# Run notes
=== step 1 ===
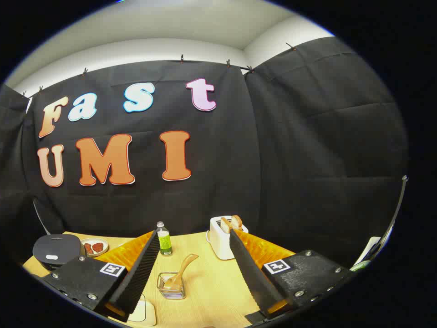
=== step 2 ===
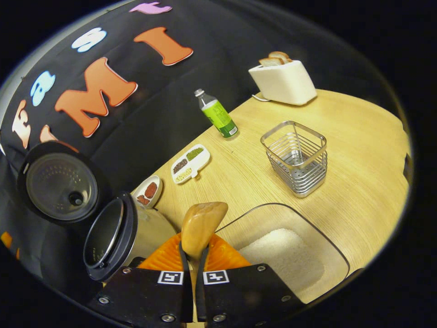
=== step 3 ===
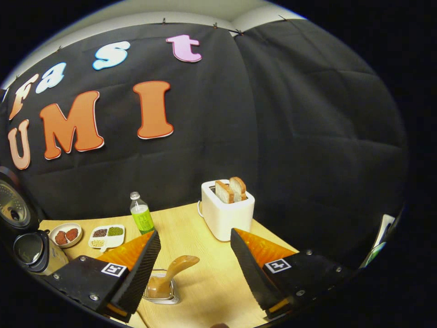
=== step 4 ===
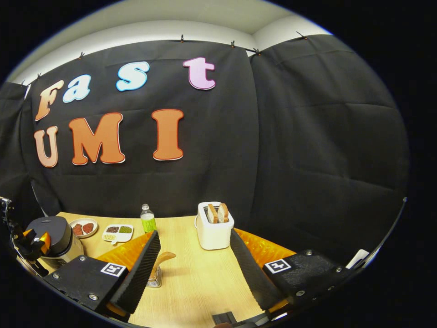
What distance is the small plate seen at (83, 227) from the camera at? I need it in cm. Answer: Its depth is about 46.2 cm.
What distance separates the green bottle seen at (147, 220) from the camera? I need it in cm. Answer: 53.1 cm.
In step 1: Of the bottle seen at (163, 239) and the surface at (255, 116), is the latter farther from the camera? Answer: yes
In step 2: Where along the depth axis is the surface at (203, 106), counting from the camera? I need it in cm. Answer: Close to 42.3 cm.
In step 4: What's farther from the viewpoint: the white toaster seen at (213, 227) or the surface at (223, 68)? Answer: The more distant is the surface at (223, 68).
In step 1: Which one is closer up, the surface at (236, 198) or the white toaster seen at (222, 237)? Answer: The white toaster seen at (222, 237) sits closer.
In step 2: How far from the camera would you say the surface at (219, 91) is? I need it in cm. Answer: I'd estimate 62.7 cm.
